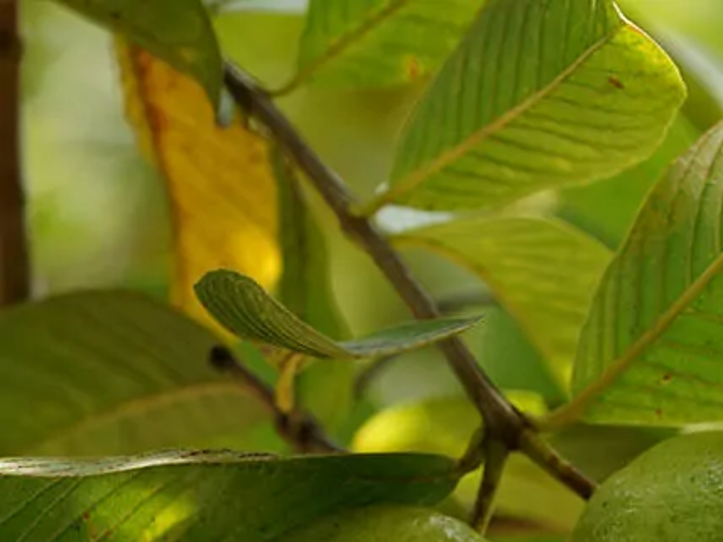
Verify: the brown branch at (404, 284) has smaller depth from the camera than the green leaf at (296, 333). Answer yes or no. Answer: No
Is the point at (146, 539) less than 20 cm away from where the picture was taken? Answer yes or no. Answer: No
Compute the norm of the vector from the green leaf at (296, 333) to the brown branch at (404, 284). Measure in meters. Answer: 0.073
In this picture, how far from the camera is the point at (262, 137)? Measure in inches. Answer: 19.7
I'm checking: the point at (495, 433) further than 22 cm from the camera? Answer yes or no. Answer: Yes
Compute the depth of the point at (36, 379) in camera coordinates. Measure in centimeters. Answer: 47.4
